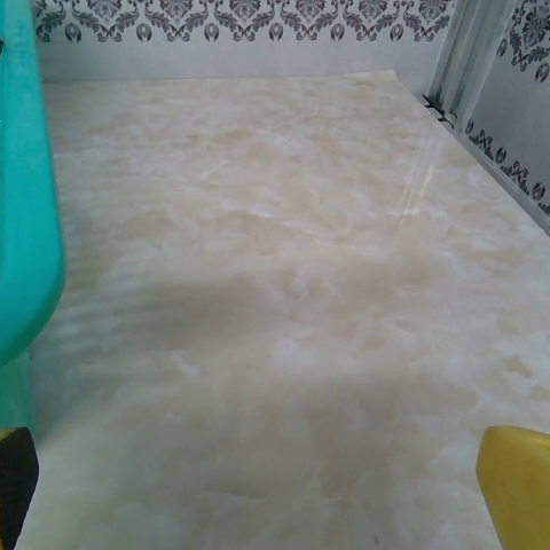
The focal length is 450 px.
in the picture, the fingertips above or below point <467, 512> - above
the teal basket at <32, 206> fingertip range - 8.0 cm
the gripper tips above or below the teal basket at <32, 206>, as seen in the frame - below
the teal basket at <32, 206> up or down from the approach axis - up
